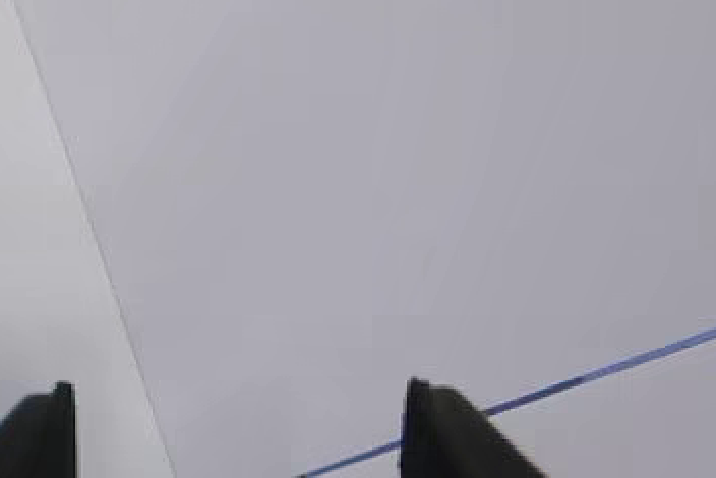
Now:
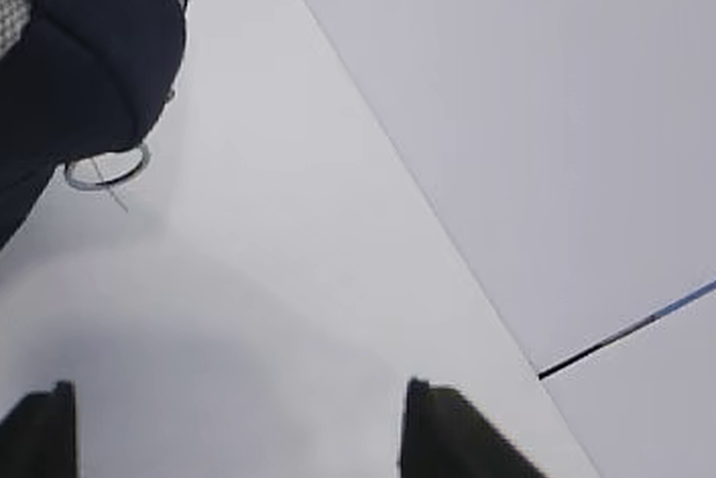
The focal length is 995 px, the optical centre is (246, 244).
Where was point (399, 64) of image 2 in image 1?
[126, 181]
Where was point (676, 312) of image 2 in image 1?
[321, 475]
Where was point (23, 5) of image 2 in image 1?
out of view
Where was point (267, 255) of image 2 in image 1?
out of view
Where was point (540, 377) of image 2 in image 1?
out of view
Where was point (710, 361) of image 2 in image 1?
out of view
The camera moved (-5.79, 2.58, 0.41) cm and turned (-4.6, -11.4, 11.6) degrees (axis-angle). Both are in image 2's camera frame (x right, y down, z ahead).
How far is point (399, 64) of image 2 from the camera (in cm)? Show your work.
Match in image 1: (126, 181)
Lens distortion: small
Without the rotation = (126, 181) rotated by (4.6, 11.4, -11.6) degrees = (305, 107)
Disparity in x = 305 - 399 = -94 px
Pixels from centre = 305 - 246 = 59 px
Depth = (focal length * move right - pixels from centre * move ahead) / disparity = (995 * (-5.79) - 59 * 0.41) / (-94) = (-5761.05 - 24.19) / (-94) = -5785.24 / (-94) = 61.5 cm
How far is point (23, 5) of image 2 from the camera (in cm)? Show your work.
Match in image 1: out of view, so can't triangulate
Estimated depth ~ 19.7 cm
